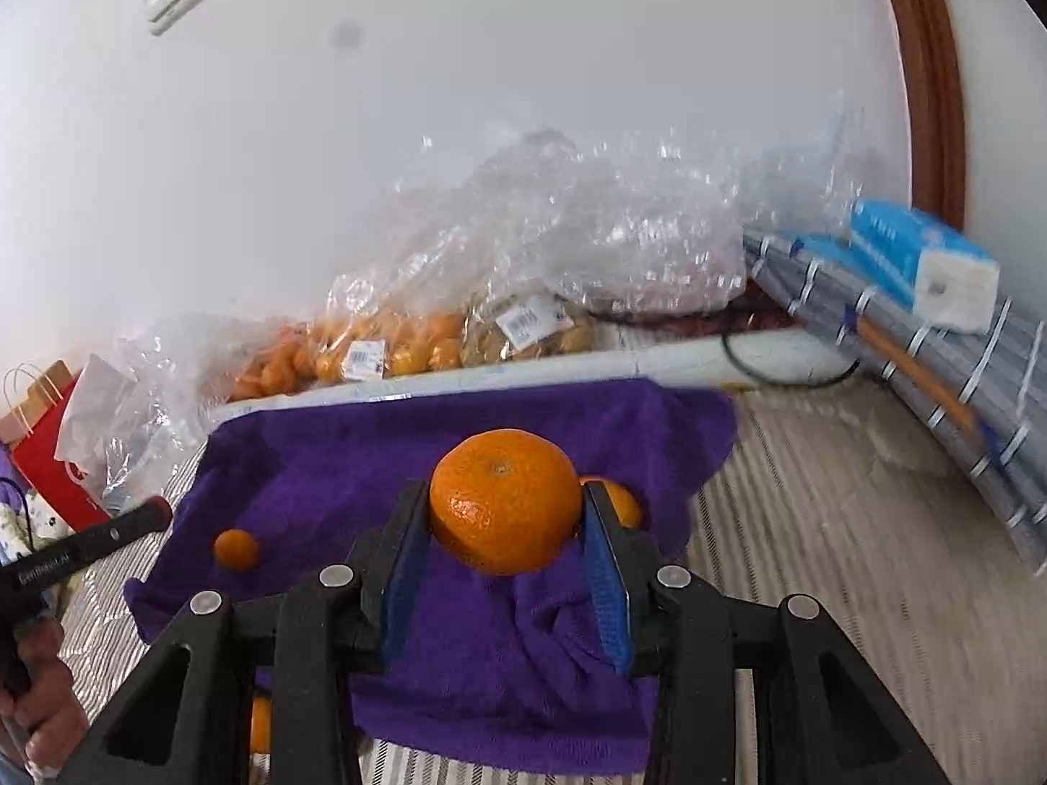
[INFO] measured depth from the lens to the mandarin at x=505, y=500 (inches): 4.0
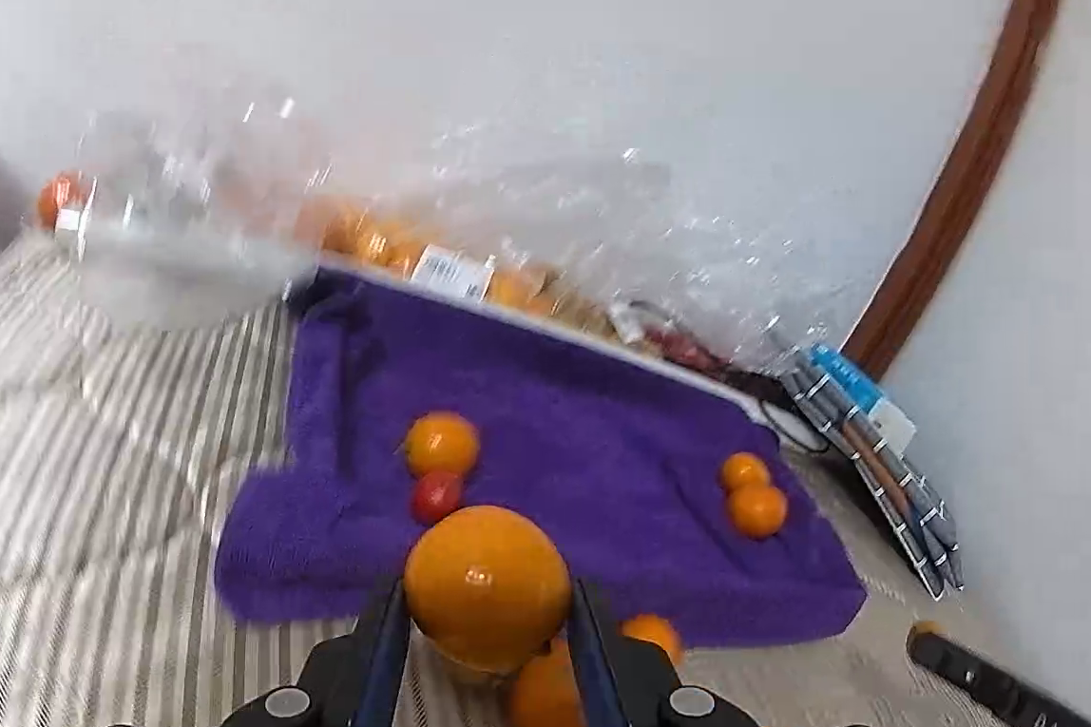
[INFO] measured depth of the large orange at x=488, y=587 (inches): 4.1
